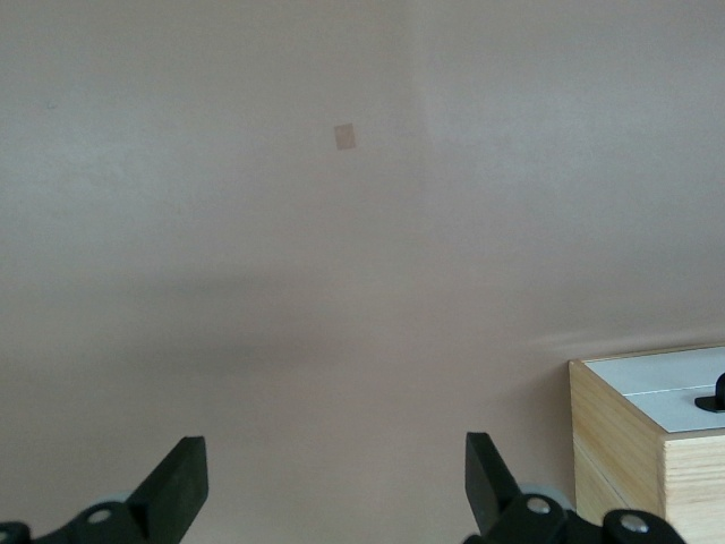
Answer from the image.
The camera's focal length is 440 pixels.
What is the distance between the camera and point <164, 30>?
A: 14.4 centimeters B: 52.8 centimeters C: 101.0 centimeters D: 27.6 centimeters
B
Could you estimate how far point <557, 317> is from the camera?
A: 57.8 centimeters B: 32.5 centimeters
A
Find the depth of point <648, 365>.
A: 54.6 centimeters B: 77.4 centimeters
A
Point <561, 458> — depth?
A: 22.3 centimeters B: 102.2 centimeters C: 61.5 centimeters D: 37.0 centimeters
C
Check whether the distance from the camera to point <616, 362> exceeds 100 centimeters.
A: Yes B: No
B
Tell me the distance between the camera and point <583, 202>.
A: 34.9 centimeters B: 55.0 centimeters C: 22.1 centimeters D: 14.0 centimeters
B
How far from the camera would you say point <418, 130> is?
A: 54.0 centimeters B: 28.7 centimeters
A
Give me the direct distance from point <583, 202> to point <616, 362>.
A: 95.1 centimeters B: 44.7 centimeters C: 21.0 centimeters
C
